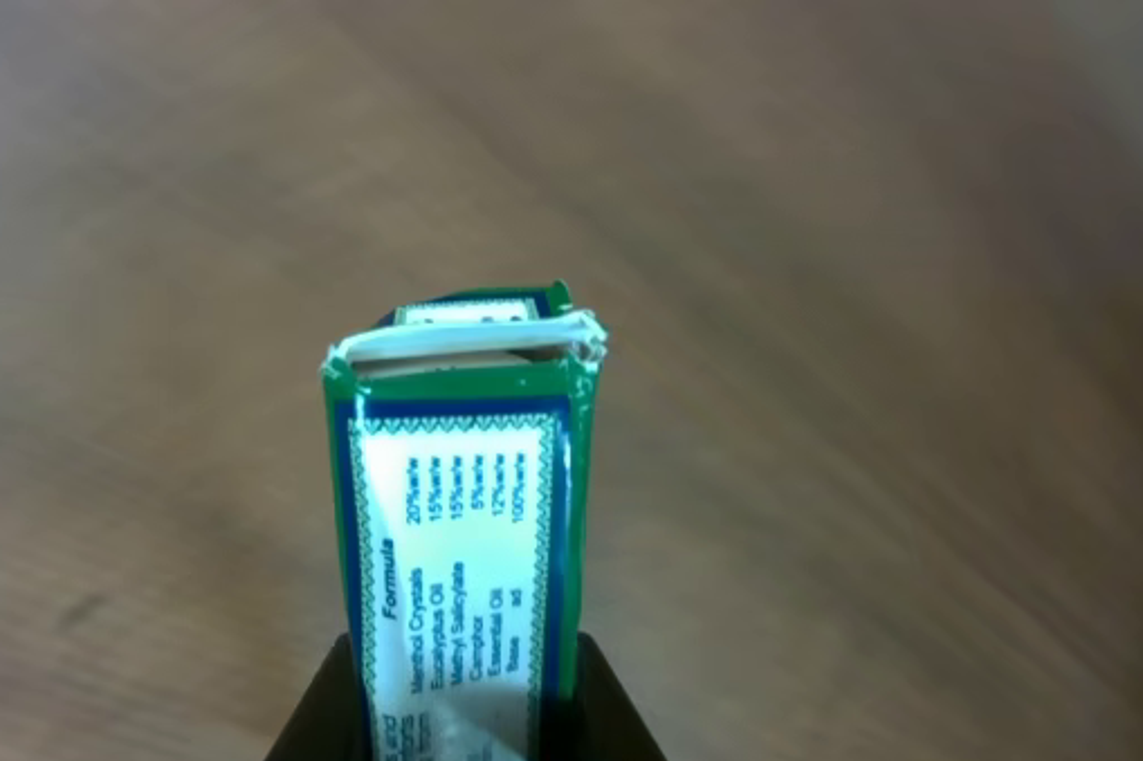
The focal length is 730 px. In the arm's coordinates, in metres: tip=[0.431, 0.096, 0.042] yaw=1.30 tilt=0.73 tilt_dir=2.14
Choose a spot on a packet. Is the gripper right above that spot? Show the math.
Packet: pixel (461, 389)
Spot straight below the gripper: (327, 602)
Error right in the picture: about -0.021 m (measured parallel to the ground, though from here the point appears right of the landing spot)
Error up in the picture: about 0.032 m
Picture right, in the arm's axes = (cos(yaw), sin(yaw)) = (cos(1.30), sin(1.30)) = (0.267, 0.964)
Picture up, in the arm's axes = (-sin(yaw), cos(yaw)) = (-0.964, 0.267)
Move = error right * picture right + error up * picture up = -0.021 * (0.267, 0.964) + 0.032 * (-0.964, 0.267) = (-0.036, -0.012) m
New position = tip + move = (0.431, 0.096) + (-0.036, -0.012) = (0.395, 0.084) m
Distance to move = sqrt((-0.036)^2 + (-0.012)^2) = 0.038 m
Lined up (within 0.02 m)? 0.038 >= 0.02, so no
